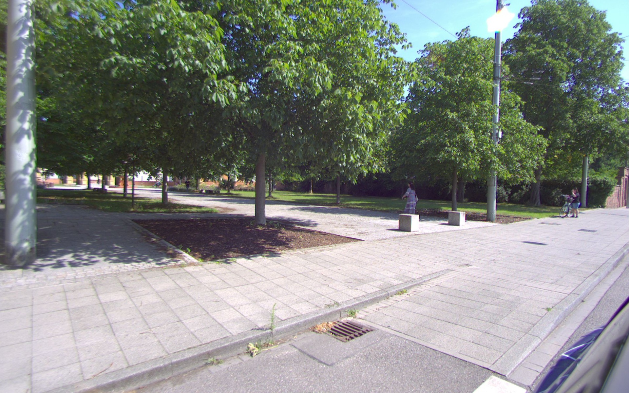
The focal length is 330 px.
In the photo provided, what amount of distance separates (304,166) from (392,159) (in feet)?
23.5

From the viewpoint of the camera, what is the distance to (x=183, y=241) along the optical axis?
688 centimetres

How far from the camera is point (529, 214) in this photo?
17209 millimetres

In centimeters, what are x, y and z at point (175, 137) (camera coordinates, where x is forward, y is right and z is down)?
(627, -259, -103)

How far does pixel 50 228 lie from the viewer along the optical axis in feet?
23.4

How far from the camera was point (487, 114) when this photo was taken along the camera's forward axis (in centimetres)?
1486

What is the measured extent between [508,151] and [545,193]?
1853 centimetres

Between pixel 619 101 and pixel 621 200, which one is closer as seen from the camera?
pixel 619 101

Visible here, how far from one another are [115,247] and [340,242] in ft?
14.9

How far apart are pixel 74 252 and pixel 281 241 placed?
3790mm

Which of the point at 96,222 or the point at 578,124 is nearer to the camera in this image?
the point at 96,222

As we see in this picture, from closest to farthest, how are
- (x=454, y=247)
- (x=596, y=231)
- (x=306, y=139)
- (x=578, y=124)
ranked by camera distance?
(x=306, y=139), (x=454, y=247), (x=596, y=231), (x=578, y=124)

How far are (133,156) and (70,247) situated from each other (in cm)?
245

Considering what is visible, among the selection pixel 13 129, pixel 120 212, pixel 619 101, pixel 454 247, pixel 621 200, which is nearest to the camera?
pixel 454 247

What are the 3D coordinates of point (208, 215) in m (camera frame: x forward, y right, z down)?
(11.79, -3.68, 0.77)

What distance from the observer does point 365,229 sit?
31.8ft

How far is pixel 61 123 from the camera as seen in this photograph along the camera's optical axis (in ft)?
40.5

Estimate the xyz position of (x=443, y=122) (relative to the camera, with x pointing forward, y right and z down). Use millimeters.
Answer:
(15763, 6472, -3279)

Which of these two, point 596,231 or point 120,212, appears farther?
point 596,231

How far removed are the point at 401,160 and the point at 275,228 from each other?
30.4ft

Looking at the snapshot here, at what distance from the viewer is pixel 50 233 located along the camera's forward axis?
22.0 ft

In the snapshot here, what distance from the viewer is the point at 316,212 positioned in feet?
46.8

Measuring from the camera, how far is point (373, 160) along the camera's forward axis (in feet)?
68.9
